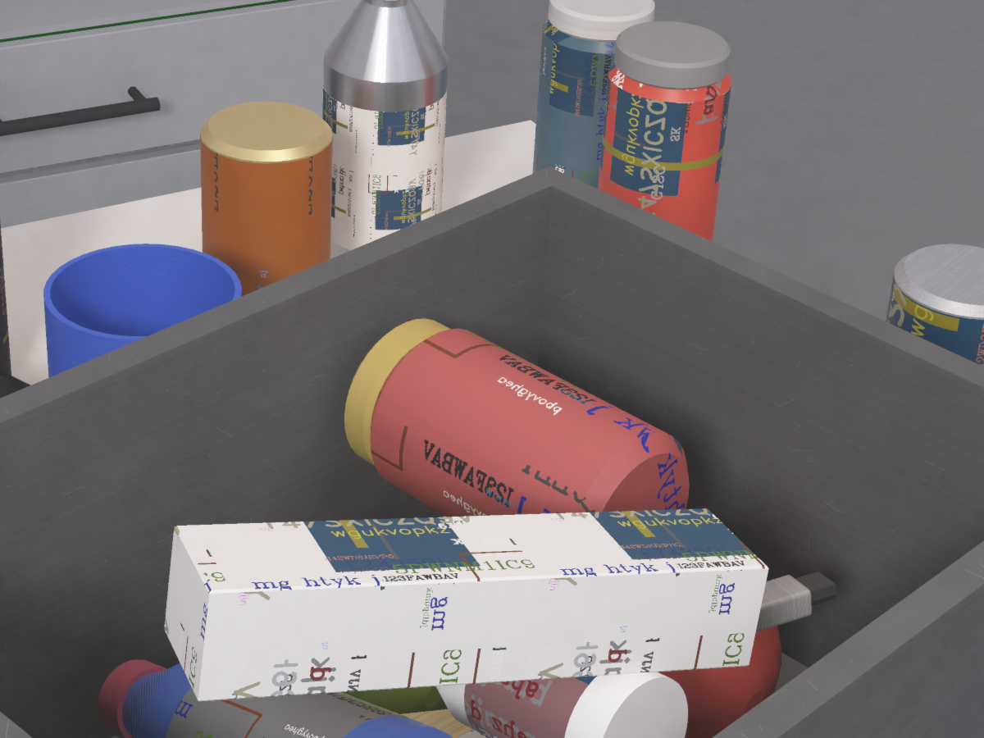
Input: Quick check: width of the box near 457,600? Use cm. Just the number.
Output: 5.7
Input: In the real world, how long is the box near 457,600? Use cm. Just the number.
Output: 19.6
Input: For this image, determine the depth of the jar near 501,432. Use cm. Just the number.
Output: 81.2
